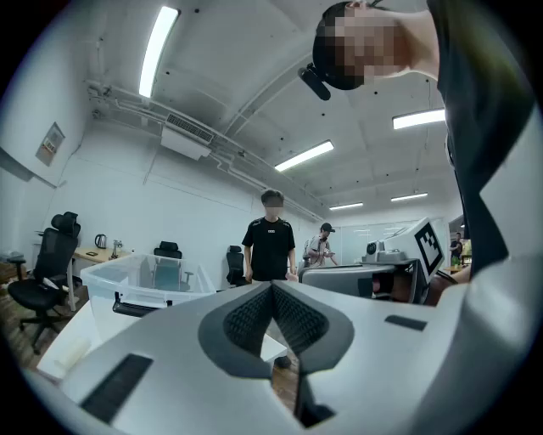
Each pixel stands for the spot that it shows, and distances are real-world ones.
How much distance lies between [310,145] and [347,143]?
0.912m

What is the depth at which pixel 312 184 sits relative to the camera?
4.699m

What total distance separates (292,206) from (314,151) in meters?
2.670

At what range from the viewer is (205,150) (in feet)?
7.054

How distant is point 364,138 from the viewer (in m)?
2.294

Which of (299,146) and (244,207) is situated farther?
(244,207)

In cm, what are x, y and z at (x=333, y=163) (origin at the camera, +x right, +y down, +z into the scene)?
(180.4, -158.8, 336.3)

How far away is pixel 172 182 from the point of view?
2199 mm

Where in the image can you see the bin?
[136, 277]

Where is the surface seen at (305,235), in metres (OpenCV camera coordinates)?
(1.402, 0.743, 5.177)

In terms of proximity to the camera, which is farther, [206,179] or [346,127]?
[206,179]

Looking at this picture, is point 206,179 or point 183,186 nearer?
point 183,186

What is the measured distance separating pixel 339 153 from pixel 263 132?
2008 millimetres

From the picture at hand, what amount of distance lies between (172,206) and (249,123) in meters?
2.308

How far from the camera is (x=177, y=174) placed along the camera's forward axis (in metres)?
2.282

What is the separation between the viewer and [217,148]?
2.351m

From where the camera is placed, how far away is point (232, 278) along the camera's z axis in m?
2.460

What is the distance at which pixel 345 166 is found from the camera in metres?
3.403
